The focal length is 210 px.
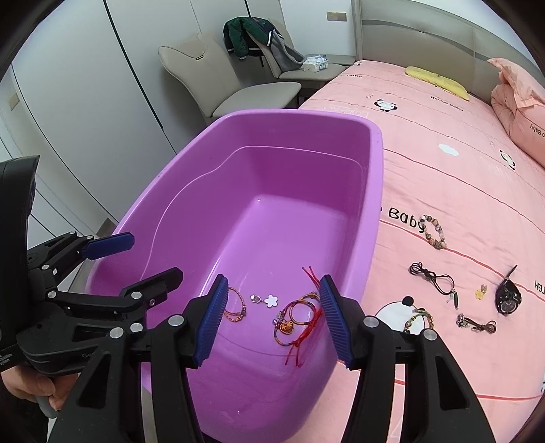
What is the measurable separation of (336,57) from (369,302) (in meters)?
1.84

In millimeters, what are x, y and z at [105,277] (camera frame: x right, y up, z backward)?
(-191, -51, -175)

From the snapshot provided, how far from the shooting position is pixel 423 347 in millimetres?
56

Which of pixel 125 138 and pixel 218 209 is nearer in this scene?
pixel 218 209

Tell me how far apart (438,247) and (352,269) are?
29.9 cm

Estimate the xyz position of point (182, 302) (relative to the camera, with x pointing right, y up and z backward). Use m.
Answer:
(-0.146, -0.112, -0.297)

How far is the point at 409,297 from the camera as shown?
26.1cm

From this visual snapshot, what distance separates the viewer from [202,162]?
287mm

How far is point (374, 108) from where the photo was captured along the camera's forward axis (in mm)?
591

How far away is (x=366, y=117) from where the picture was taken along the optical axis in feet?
1.83

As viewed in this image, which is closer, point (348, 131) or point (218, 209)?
point (348, 131)

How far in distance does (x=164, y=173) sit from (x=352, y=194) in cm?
27.6

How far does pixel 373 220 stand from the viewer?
14.4 centimetres

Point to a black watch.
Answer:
(508, 296)

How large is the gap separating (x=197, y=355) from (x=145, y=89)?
1.14 meters

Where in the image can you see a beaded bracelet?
(433, 232)

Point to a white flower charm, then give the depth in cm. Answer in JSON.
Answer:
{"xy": [271, 301], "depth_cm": 30.3}

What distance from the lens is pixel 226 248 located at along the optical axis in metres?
0.37

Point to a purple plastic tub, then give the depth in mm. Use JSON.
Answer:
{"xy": [375, 160], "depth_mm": 179}

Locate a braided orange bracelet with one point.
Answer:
(235, 308)

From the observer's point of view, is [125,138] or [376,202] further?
[125,138]

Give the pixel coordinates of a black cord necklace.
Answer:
[436, 278]

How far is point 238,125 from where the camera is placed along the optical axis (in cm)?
30.8
